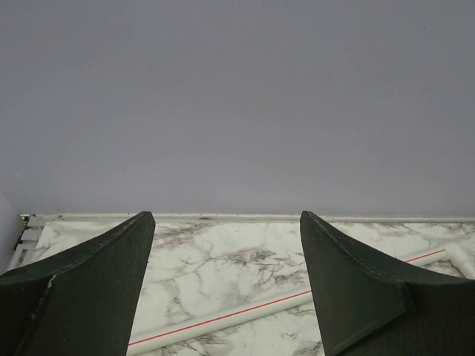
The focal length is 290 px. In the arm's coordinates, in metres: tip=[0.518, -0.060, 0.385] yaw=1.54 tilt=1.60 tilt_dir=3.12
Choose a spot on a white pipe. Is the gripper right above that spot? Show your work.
White pipe: pixel (190, 329)
Going straight down, the gripper lands: below the picture
Gap right in the picture ≈ -0.012 m
Gap up in the picture ≈ 0.042 m
Picture right, in the arm's axes = (cos(yaw), sin(yaw)) = (cos(1.54), sin(1.54)) = (0.031, 1.000)
Picture up, in the arm's axes = (-sin(yaw), cos(yaw)) = (-1.000, 0.031)
Move = gap right · picture right + gap up · picture up = -0.012 · (0.031, 1.000) + 0.042 · (-1.000, 0.031) = (-0.042, -0.011) m
New position = tip + move = (0.518, -0.060) + (-0.042, -0.011) = (0.476, -0.071) m
Distance to move = √((-0.042)² + (-0.011)²) = 0.043 m
Lined up (within 0.02 m)? 0.043 ≥ 0.02, so no
